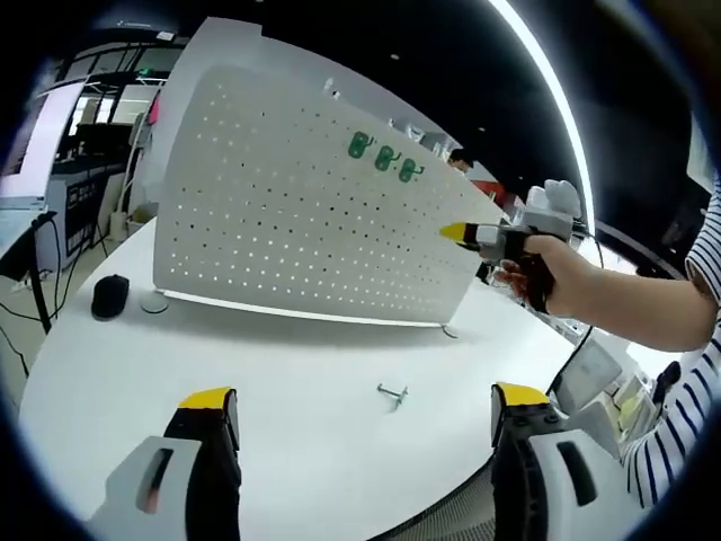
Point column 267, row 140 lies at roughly 0.275 m from the camera.
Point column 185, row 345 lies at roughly 0.245 m from the camera.
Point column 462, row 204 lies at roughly 0.476 m from the camera.
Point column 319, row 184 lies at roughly 0.338 m from the camera.
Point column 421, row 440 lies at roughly 0.260 m from the camera.
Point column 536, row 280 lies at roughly 0.239 m from the camera.
